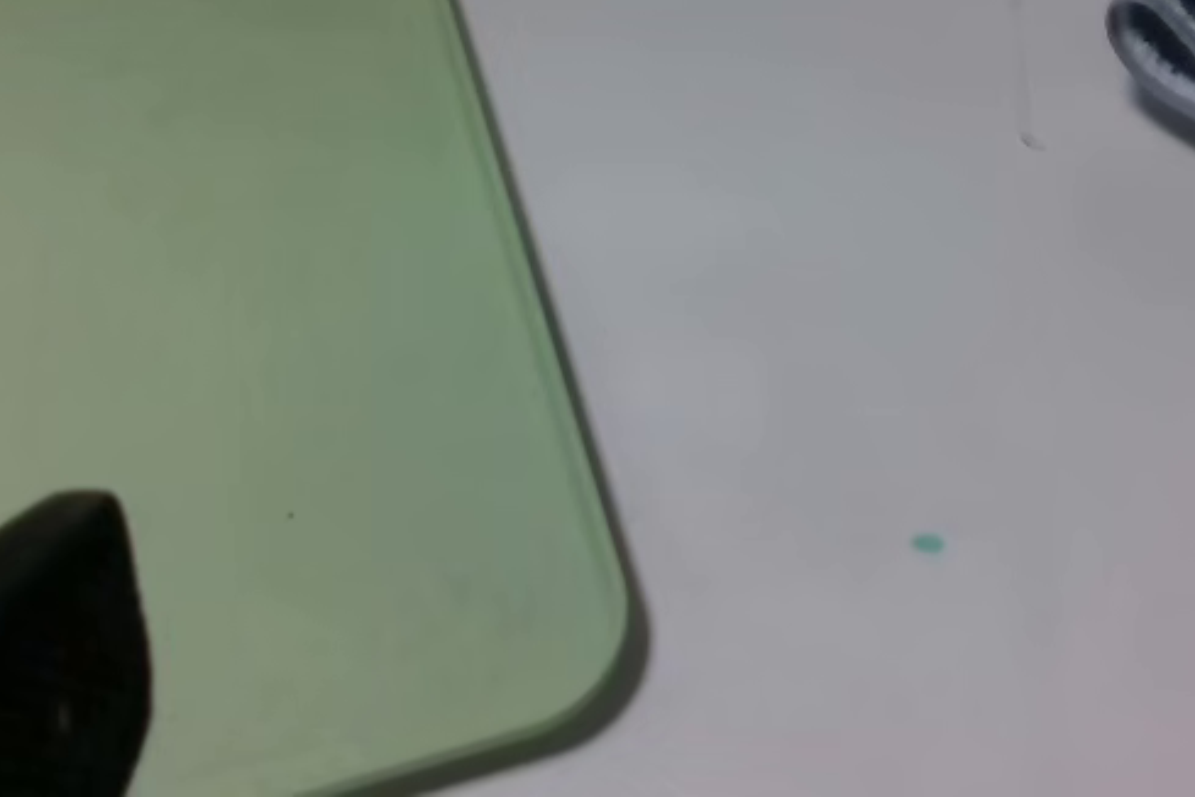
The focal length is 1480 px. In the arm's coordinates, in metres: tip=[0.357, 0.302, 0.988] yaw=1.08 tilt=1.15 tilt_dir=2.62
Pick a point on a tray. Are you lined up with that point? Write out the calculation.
Tray: at (199, 311)
Spot straight below the gripper: below the image
Error right in the image ~ -0.145 m
Error up in the image ~ 0.242 m
Image right, in the arm's axes = (cos(yaw), sin(yaw)) = (cos(1.08), sin(1.08)) = (0.471, 0.882)
Image up, in the arm's axes = (-sin(yaw), cos(yaw)) = (-0.882, 0.471)
Move = error right * image right + error up * image up = -0.145 * (0.471, 0.882) + 0.242 * (-0.882, 0.471) = (-0.282, -0.014) m
New position = tip + move = (0.357, 0.302) + (-0.282, -0.014) = (0.075, 0.288) m
Length of the move = sqrt((-0.282)**2 + (-0.014)**2) = 0.282 m
Lined up (within 0.02 m)? 0.282 >= 0.02, so no
